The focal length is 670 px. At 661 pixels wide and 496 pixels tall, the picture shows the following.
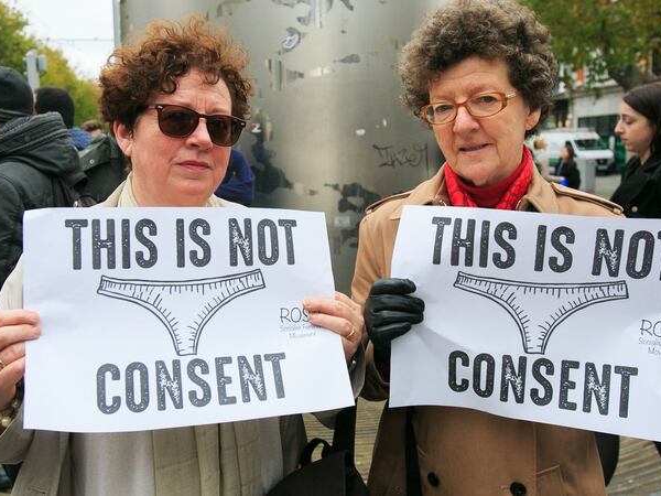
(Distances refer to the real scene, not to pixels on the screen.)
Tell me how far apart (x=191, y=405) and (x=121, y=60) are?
94cm

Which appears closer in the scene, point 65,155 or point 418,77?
point 418,77

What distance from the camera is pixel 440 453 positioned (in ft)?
5.90

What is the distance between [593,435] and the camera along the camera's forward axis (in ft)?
6.09

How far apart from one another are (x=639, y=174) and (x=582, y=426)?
2.68m

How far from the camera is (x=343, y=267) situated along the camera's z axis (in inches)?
206

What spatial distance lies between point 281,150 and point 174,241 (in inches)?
138

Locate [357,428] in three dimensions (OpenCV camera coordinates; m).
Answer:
(0.18, 1.18, 4.40)

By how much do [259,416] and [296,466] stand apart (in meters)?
0.39

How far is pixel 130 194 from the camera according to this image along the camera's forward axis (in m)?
1.85

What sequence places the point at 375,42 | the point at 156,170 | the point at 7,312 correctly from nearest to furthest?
the point at 7,312 → the point at 156,170 → the point at 375,42

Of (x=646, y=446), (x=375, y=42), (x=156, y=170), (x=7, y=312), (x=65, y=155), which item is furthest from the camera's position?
(x=375, y=42)

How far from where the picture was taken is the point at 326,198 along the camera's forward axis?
508 cm

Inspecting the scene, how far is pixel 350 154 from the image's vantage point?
501 cm

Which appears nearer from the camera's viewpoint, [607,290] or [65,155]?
[607,290]

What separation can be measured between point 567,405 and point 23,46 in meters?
41.5

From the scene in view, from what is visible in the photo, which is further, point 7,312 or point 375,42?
point 375,42

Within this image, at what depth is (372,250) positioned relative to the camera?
6.44ft

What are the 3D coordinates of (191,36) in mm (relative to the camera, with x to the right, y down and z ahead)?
(-373, -566, 1803)

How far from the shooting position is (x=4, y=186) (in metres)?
2.77

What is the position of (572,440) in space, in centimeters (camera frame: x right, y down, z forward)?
(65, 52, 179)

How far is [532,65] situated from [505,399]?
900 mm

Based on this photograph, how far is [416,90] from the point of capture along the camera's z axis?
2012mm
